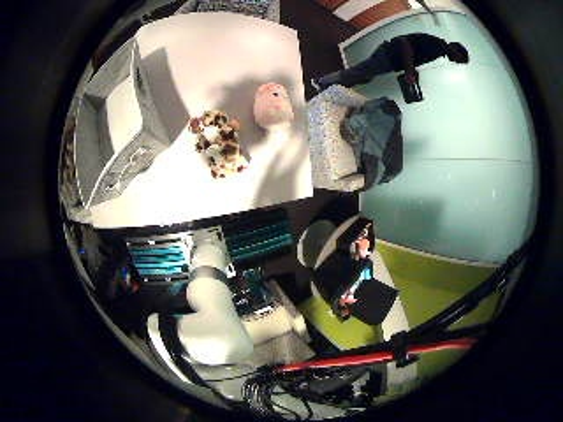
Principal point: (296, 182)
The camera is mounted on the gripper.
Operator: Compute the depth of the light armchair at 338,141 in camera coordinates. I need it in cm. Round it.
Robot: 101 cm.
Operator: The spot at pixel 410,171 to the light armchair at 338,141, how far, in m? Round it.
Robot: 1.15 m.
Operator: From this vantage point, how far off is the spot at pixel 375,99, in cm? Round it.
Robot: 103 cm.
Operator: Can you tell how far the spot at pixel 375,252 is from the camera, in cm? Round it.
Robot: 160 cm.
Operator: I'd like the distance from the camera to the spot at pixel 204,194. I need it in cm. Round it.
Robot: 29 cm.
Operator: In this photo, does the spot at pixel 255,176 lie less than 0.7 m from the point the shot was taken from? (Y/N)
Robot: Y.
